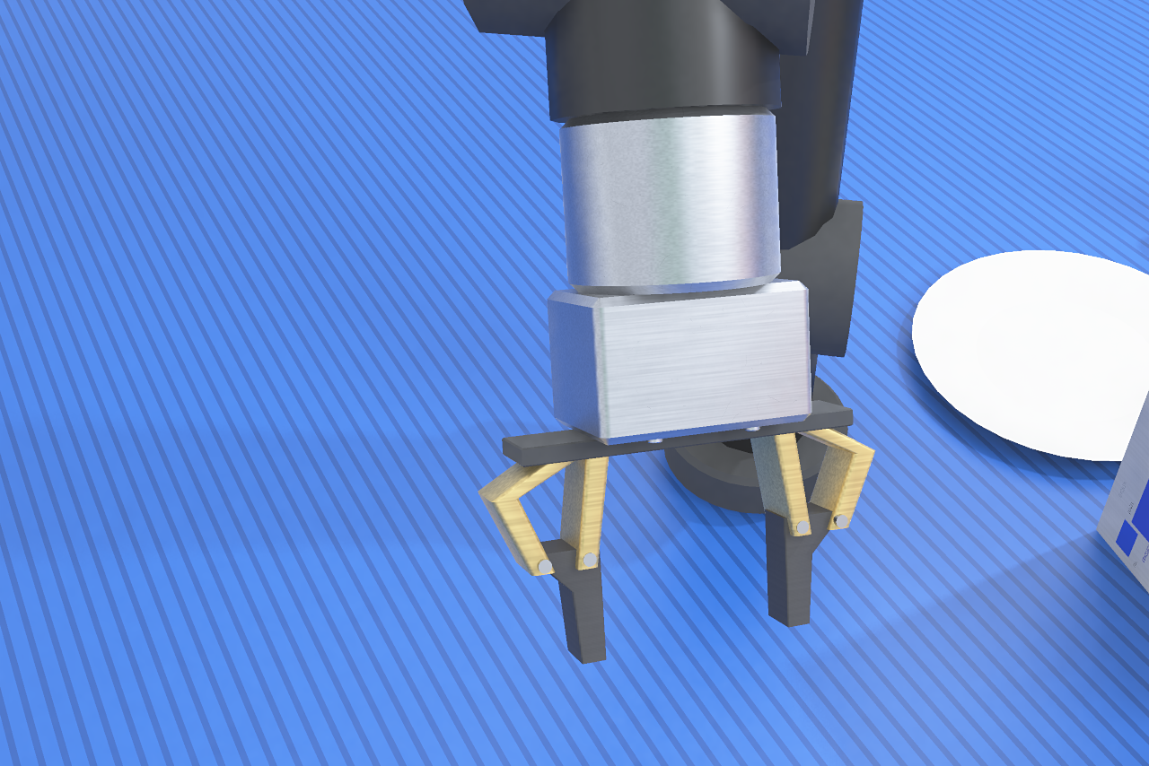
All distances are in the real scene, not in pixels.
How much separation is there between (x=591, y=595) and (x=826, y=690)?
41.1 cm

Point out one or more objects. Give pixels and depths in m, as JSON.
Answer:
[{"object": "plate", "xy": [1041, 349], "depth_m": 0.991}]

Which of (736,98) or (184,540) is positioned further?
(184,540)

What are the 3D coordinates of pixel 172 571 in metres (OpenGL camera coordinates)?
(-0.267, -0.126, -0.870)

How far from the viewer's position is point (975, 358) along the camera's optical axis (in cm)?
98.5

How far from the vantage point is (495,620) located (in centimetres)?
83.3

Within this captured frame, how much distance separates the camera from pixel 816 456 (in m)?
0.878

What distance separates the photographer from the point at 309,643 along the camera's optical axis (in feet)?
2.708

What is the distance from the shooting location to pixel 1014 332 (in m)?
1.006

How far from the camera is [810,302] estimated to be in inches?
30.42

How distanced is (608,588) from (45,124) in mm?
785

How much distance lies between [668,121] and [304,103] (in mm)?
965

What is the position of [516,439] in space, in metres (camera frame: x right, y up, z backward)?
(-0.019, -0.018, -0.420)

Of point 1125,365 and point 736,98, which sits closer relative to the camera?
point 736,98

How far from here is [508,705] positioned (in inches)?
31.03

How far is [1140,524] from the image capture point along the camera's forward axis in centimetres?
82.1

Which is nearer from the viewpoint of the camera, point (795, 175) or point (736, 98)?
point (736, 98)

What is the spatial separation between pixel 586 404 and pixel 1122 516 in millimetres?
556
